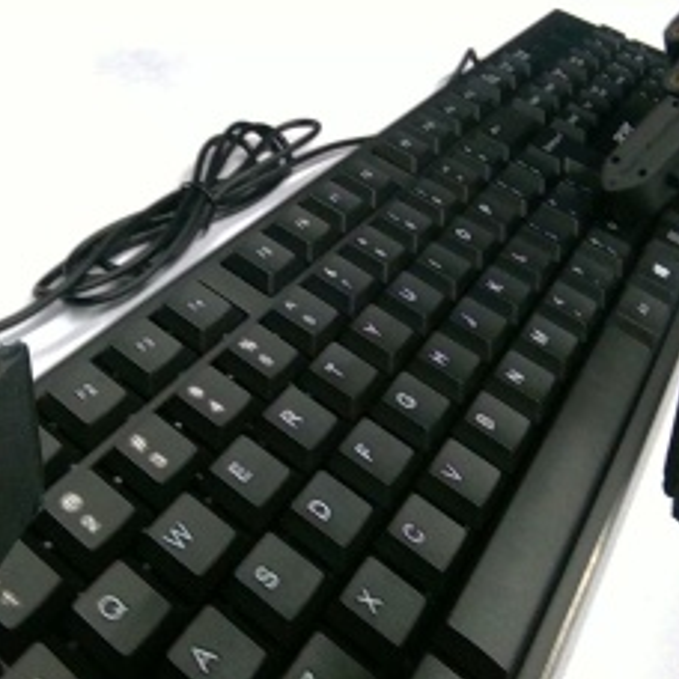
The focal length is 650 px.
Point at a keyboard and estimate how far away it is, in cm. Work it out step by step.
Pixel: (364, 400)
Endpoints: (139, 304), (625, 485)
Span in the image = sqrt((625 - 139)^2 + (485 - 304)^2) = 519 px
Physical span: about 13.4 cm
Distance from the camera = focal length * physical span / span in the image = 650 * 13.4 / 519 = 16.8 cm
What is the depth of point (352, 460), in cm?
14.9
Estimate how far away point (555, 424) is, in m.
0.167
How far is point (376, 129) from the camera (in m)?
0.289
